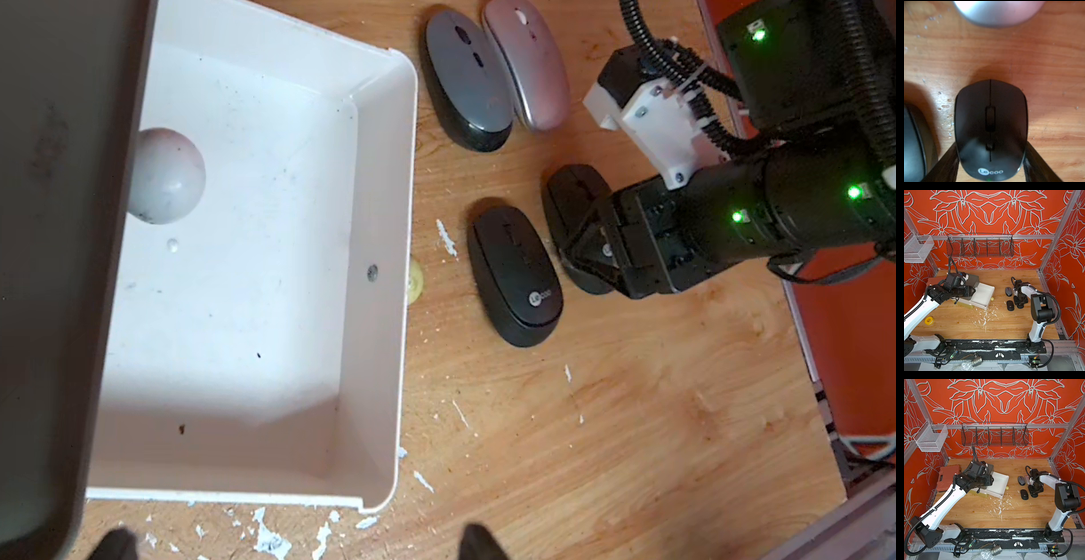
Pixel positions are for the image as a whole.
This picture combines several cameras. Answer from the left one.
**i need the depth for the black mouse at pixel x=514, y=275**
~46.0 cm

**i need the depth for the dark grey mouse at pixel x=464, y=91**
~45.5 cm

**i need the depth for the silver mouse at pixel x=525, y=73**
~50.0 cm

